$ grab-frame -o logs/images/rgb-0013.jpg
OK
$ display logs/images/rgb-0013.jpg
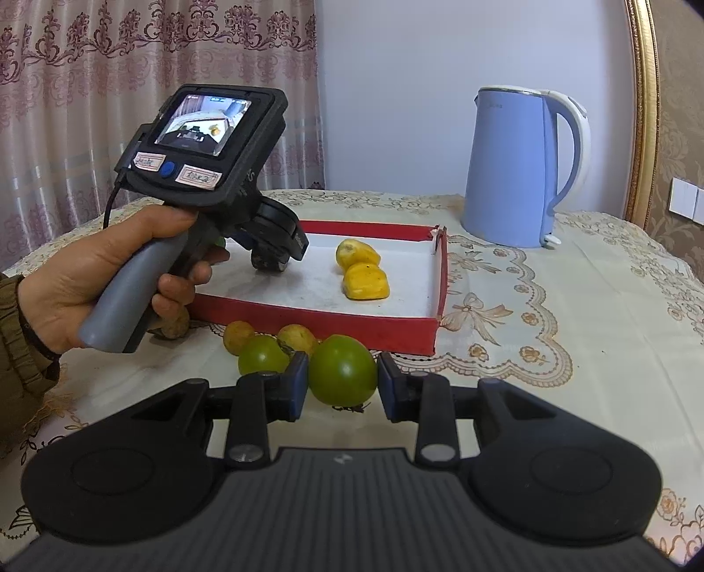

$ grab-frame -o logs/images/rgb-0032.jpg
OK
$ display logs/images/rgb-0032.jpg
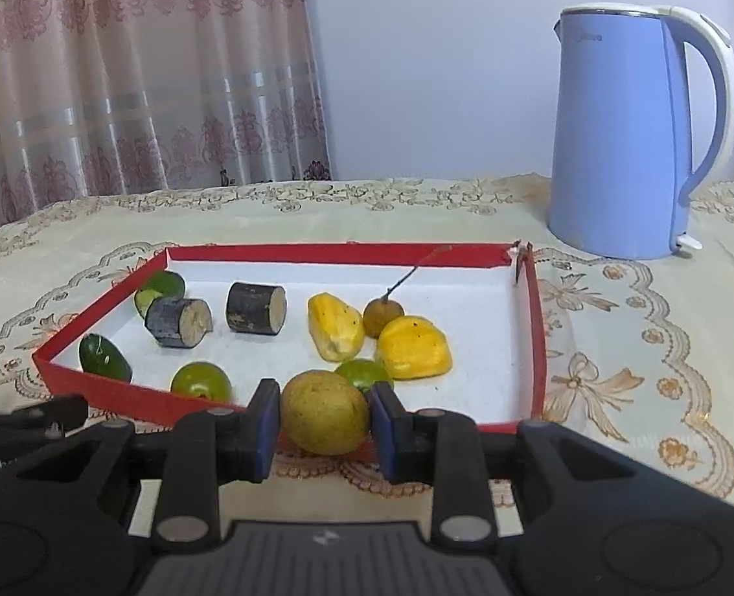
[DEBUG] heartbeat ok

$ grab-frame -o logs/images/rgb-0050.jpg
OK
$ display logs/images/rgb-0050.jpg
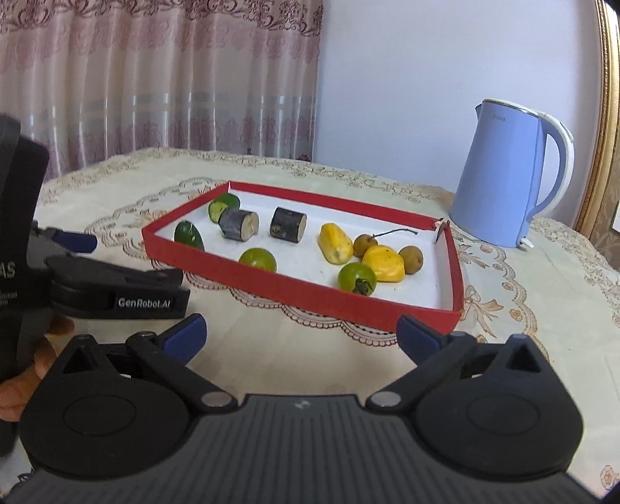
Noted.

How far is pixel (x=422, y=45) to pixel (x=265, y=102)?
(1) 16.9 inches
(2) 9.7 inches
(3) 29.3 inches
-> (3) 29.3 inches
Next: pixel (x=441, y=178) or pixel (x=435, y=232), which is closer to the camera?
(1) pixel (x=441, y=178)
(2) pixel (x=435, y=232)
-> (2) pixel (x=435, y=232)
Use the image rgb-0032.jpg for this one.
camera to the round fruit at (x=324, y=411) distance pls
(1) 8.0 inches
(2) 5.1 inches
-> (2) 5.1 inches
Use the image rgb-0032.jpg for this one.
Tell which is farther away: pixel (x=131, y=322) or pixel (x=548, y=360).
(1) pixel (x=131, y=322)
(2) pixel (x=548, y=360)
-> (1) pixel (x=131, y=322)
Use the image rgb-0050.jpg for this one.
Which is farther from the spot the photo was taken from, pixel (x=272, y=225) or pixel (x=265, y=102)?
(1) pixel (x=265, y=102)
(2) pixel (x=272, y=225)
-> (1) pixel (x=265, y=102)
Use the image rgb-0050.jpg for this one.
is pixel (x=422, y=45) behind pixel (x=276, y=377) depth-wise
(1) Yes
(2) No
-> (1) Yes
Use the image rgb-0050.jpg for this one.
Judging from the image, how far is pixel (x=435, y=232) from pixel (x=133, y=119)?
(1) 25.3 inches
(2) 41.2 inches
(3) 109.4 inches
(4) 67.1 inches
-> (2) 41.2 inches
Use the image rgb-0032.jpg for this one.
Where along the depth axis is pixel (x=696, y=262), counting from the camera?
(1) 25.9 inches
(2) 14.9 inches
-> (2) 14.9 inches
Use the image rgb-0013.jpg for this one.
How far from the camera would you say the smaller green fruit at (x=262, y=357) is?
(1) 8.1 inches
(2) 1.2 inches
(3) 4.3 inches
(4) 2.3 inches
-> (1) 8.1 inches
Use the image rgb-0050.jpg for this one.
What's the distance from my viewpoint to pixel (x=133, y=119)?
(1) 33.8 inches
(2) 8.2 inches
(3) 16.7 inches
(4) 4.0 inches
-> (1) 33.8 inches
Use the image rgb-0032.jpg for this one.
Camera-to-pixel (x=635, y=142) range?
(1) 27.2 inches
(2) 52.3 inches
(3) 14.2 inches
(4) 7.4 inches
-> (3) 14.2 inches
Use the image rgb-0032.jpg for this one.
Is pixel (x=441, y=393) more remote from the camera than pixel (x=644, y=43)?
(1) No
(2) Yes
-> (1) No
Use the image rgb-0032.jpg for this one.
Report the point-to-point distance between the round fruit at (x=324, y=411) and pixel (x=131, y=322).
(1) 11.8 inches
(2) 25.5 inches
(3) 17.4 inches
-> (1) 11.8 inches
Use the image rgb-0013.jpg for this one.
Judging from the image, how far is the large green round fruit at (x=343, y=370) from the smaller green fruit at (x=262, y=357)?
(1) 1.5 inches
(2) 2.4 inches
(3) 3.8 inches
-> (3) 3.8 inches
